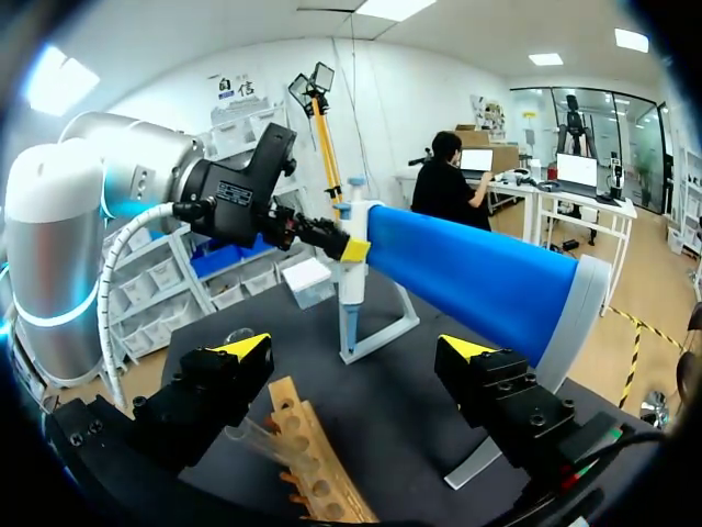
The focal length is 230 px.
Depth check: which is nearer the camera, point (403, 197) or point (354, 206)? Point (354, 206) sits closer.
Estimate how far from the lens point (324, 209) is. (Unit: metres) No need to be exact. 2.4 meters, roughly.
Could you estimate how far point (441, 174) is from the camera in metres? No need to be exact. Around 1.4 meters.
depth from camera for point (167, 324)
(Unit: metres) No need to be exact. Approximately 1.4 meters.
